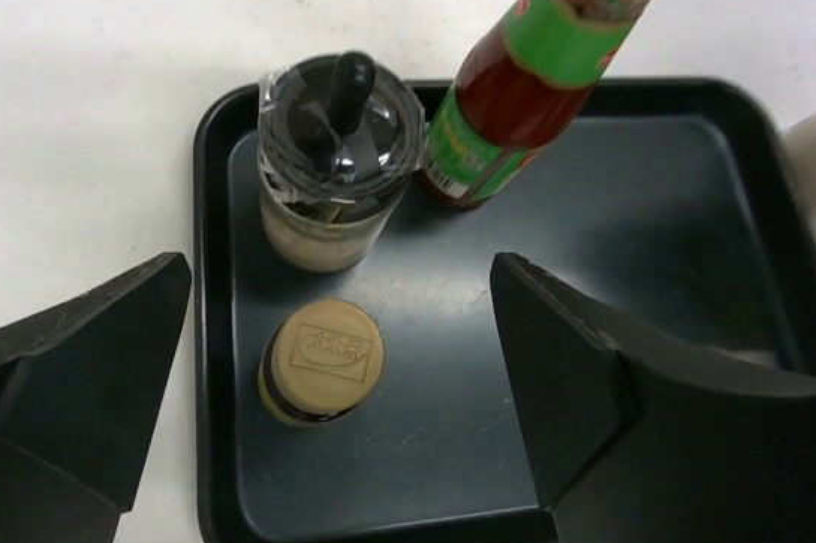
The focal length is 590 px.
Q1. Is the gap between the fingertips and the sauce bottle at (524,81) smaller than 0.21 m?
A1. Yes.

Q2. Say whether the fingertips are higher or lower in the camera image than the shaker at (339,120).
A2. Lower.

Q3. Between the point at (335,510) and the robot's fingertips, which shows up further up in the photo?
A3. The robot's fingertips.

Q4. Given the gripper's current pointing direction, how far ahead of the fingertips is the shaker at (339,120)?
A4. 2.7 in.

